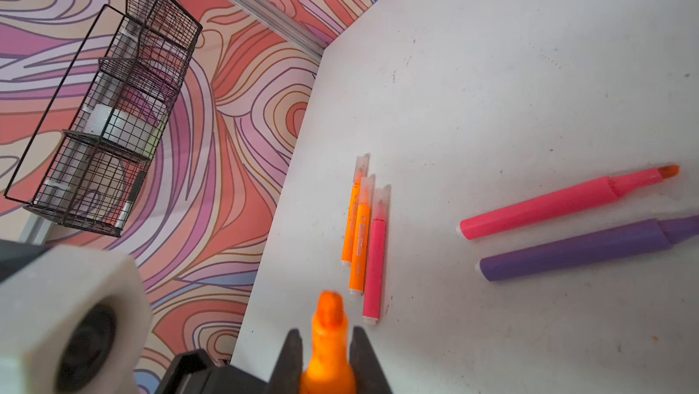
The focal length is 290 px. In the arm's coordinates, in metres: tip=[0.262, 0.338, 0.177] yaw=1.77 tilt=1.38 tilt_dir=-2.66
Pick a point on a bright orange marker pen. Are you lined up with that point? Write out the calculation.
Bright orange marker pen: at (329, 373)
Spot straight below the gripper: (318, 344)
Offset right in the image ≈ 0.018 m
Offset up in the image ≈ -0.012 m
Image right, in the arm's axes = (cos(yaw), sin(yaw)) = (cos(1.77), sin(1.77)) = (-0.198, 0.980)
Image up, in the arm's axes = (-sin(yaw), cos(yaw)) = (-0.980, -0.198)
Move = offset right · image right + offset up · image up = 0.018 · (-0.198, 0.980) + (-0.012) · (-0.980, -0.198) = (0.008, 0.020) m
New position = tip + move = (0.262, 0.338) + (0.008, 0.020) = (0.270, 0.358) m
Distance to move = √(0.008² + 0.020²) = 0.022 m
Lined up (within 0.02 m)? 0.022 ≥ 0.02, so no
